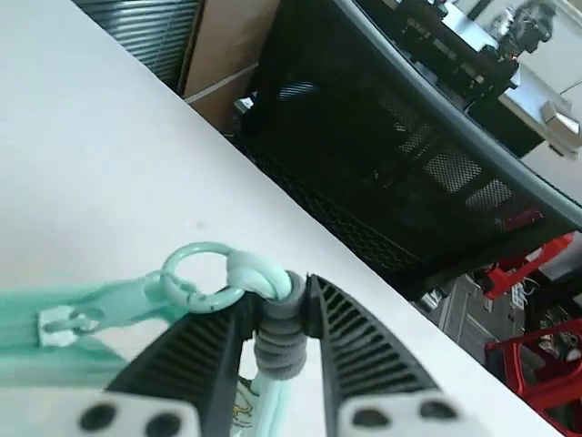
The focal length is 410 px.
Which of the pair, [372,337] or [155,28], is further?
[155,28]

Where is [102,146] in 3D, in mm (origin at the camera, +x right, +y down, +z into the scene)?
(-193, -71, 402)

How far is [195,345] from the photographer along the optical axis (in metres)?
0.10

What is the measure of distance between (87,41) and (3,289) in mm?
323

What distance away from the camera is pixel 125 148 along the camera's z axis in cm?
41.4

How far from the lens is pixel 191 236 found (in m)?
0.39

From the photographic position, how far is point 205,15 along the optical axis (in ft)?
3.76

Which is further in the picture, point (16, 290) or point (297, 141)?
point (297, 141)

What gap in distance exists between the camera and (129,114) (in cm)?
44.5

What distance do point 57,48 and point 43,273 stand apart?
277 mm

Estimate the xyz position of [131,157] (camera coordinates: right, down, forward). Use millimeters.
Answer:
(-169, -62, 412)

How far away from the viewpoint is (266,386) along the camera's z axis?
153 millimetres

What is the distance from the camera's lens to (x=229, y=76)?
1488 mm

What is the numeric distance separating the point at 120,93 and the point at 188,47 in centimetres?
81.3

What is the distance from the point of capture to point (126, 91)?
1.518 feet

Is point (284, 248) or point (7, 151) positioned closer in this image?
point (7, 151)

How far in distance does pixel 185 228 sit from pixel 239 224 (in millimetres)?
60

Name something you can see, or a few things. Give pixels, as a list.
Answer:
- ring [195, 274]
- cord [277, 346]
